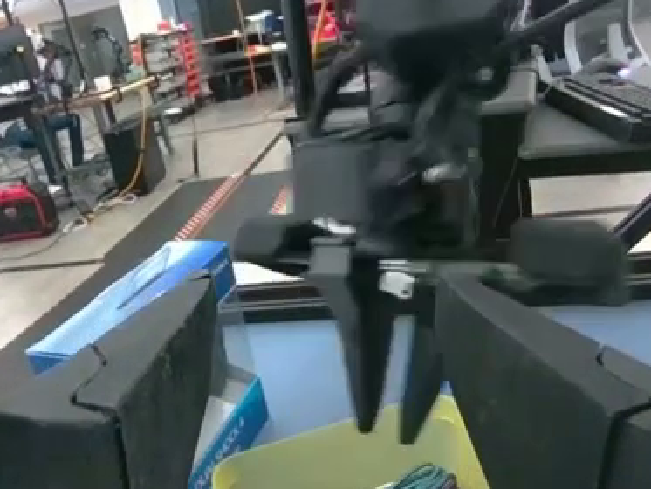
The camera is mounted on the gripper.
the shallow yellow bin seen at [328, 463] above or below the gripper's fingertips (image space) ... below
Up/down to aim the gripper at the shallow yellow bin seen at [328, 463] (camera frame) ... down
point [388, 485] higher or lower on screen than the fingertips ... lower
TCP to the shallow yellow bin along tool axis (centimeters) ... 26.7
